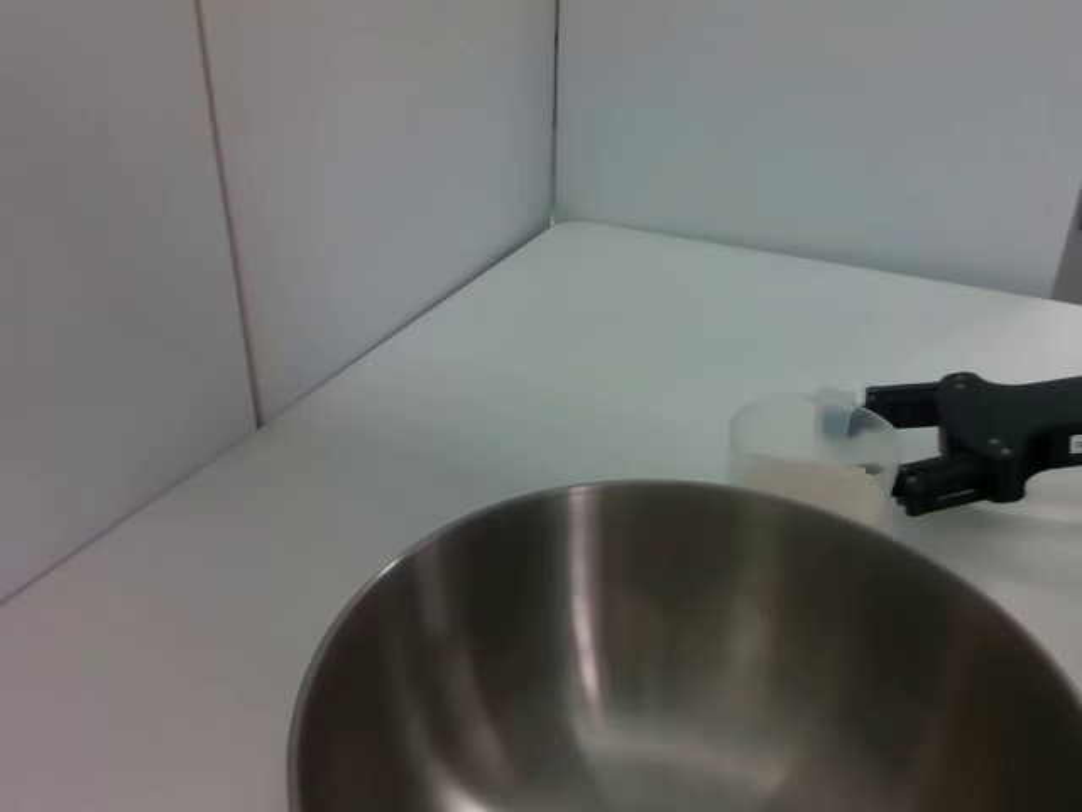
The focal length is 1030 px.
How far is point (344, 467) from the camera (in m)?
0.56
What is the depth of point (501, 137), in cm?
77.6
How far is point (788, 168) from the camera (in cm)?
79.2
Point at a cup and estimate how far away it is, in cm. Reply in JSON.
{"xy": [808, 450], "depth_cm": 48.3}
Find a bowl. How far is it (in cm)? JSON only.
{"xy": [710, 679], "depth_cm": 39.3}
